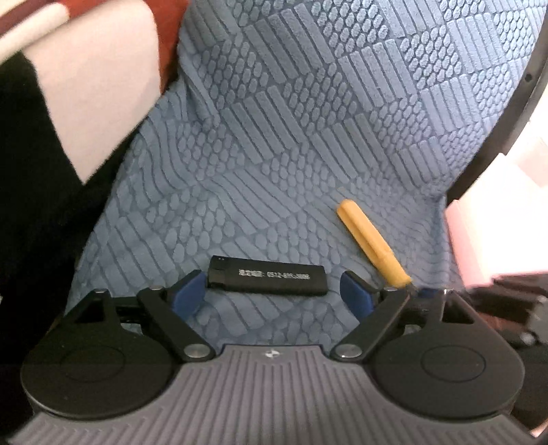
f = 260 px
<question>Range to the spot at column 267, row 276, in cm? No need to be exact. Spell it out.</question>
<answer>fifteen centimetres</answer>
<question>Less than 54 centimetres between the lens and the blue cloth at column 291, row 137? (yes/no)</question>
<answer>yes</answer>
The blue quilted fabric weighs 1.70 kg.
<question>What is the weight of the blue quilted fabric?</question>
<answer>1.70 kg</answer>
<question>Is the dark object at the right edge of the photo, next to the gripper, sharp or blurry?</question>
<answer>Blurry</answer>
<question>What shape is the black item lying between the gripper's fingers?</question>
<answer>A flat, elongated rectangle</answer>
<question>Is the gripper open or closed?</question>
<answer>Open</answer>
